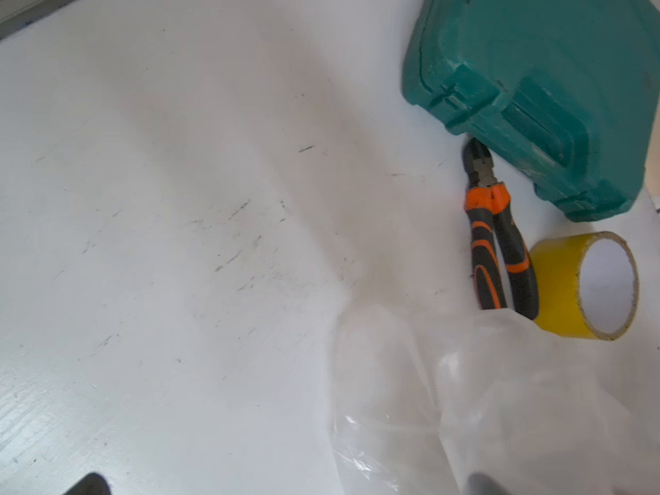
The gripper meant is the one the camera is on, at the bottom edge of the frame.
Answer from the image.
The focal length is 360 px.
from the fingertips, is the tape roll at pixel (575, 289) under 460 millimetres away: Yes.
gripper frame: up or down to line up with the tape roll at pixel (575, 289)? Down.
